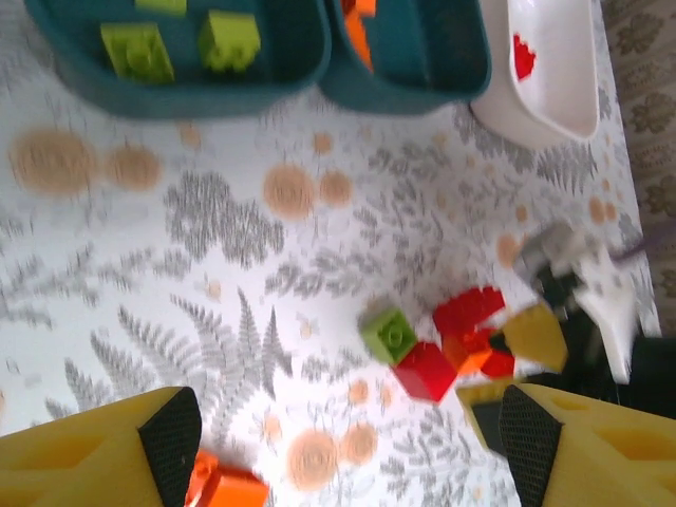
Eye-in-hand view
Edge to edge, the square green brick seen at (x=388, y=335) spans 4 cm.
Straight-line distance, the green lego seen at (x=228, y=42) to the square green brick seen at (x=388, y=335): 23 cm.
